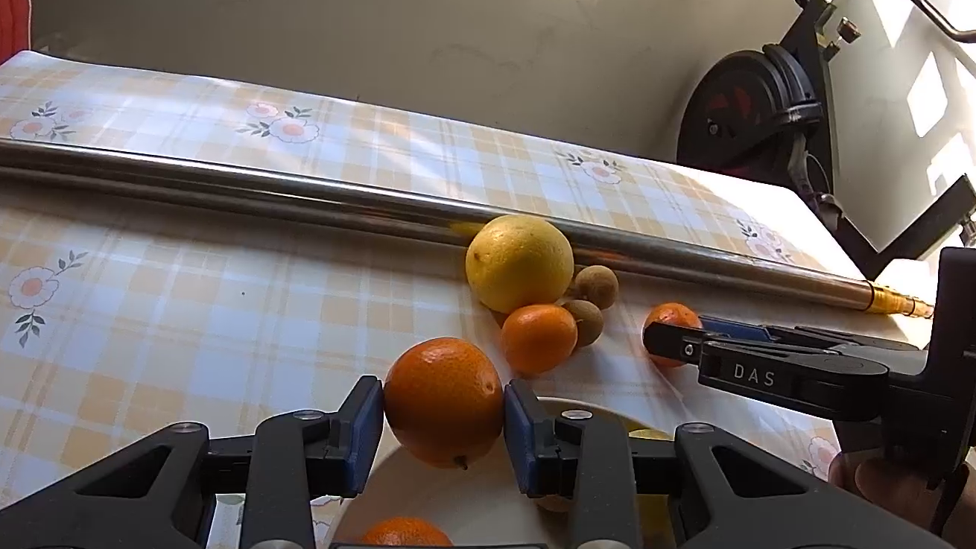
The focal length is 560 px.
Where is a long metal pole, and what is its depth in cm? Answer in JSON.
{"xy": [38, 163], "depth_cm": 28.5}
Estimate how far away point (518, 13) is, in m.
1.338
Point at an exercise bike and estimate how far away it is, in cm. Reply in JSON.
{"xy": [754, 119], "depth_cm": 113.3}
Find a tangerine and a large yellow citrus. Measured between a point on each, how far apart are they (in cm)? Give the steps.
Tangerine: pixel (443, 395), depth ≈ 13.8 cm
Large yellow citrus: pixel (518, 261), depth ≈ 28.6 cm
Gap across the image ≈ 5.1 cm
Depth gap = 28.6 − 13.8 = 14.8 cm
Straight-line distance = √(gap across the image² + depth gap²) = √(5.1² + 14.8²) = 15.7 cm
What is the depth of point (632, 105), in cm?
151.8
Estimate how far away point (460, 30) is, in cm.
136.4
